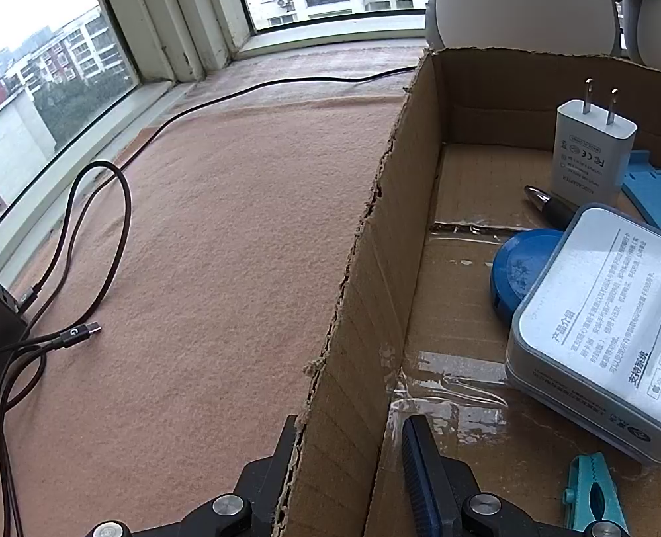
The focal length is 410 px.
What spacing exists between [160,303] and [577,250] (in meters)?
0.19

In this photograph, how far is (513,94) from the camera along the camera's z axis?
0.658 feet

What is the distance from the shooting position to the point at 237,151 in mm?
295

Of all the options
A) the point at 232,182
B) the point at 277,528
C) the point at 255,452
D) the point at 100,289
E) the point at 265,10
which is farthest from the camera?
the point at 265,10

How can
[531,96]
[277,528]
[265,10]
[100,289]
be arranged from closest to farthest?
1. [277,528]
2. [531,96]
3. [100,289]
4. [265,10]

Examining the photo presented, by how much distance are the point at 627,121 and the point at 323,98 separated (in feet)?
0.82

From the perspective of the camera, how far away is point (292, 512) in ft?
0.21

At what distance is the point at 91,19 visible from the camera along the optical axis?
1.179 ft

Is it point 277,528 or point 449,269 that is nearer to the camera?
point 277,528

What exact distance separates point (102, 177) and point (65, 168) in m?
0.06

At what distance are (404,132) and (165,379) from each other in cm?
14.6

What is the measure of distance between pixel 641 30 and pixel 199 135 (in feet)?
1.40

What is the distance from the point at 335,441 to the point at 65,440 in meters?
0.16

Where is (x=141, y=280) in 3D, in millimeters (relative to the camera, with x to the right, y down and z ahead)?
(-111, 5, 220)

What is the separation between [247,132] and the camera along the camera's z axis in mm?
314

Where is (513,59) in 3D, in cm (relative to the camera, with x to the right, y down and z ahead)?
(9.7, -11.9, 18.8)

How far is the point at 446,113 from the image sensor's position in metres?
0.22

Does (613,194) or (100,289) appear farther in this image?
(100,289)

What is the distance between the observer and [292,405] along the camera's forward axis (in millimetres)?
147

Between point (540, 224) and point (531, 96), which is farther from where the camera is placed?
point (531, 96)

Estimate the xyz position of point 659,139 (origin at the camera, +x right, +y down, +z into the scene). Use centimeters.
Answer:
(19.3, -8.6, 17.7)

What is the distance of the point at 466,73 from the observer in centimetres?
20.2

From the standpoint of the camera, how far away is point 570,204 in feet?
0.58
